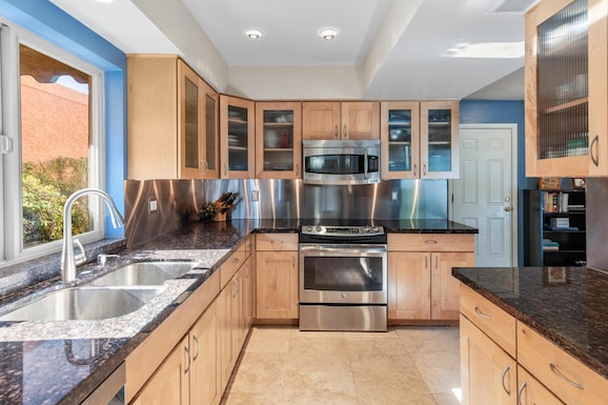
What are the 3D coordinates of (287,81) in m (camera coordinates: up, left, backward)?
(1.14, 0.15, -3.33)

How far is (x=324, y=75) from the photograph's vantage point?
3.32m

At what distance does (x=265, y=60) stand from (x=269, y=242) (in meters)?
1.64

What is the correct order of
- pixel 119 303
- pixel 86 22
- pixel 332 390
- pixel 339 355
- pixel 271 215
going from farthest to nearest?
pixel 271 215 > pixel 339 355 > pixel 332 390 > pixel 86 22 > pixel 119 303

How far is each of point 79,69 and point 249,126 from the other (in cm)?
159

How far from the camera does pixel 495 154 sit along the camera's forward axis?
4.23m

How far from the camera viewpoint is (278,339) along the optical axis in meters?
2.87

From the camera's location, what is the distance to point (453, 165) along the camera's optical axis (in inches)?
133

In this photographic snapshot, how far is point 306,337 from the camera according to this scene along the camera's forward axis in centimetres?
292

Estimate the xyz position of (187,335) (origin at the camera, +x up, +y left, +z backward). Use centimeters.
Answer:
(-53, 46, -139)

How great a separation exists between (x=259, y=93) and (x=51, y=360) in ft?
9.57

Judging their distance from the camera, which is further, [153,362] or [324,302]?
[324,302]

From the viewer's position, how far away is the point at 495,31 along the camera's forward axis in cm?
192

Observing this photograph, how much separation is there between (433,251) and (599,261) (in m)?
1.54

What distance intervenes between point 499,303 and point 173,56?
7.25 feet

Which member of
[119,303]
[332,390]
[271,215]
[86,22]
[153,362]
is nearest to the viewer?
[153,362]

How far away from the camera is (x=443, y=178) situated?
11.2 feet

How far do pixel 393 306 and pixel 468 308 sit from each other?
5.51 ft

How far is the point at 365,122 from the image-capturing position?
3.40m

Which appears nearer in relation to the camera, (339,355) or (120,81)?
(120,81)

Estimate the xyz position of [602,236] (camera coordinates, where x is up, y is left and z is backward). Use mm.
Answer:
(-143, -1258, -1493)

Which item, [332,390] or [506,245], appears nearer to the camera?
[332,390]

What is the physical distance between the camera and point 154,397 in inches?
42.4
